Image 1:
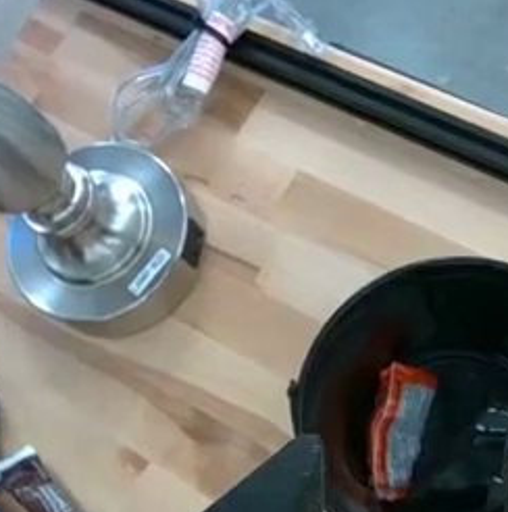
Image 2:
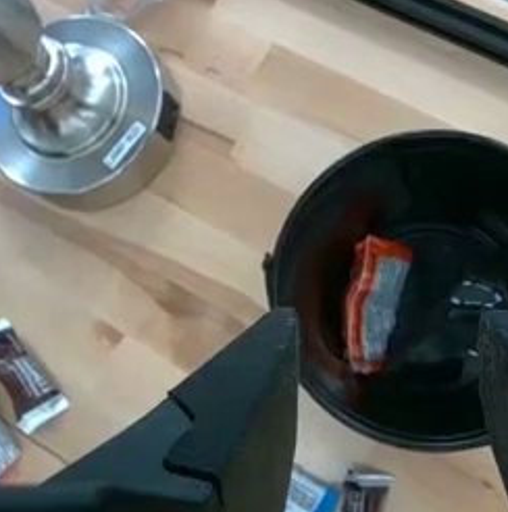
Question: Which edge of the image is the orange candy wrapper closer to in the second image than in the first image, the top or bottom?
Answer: top

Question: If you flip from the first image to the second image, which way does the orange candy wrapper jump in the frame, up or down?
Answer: up

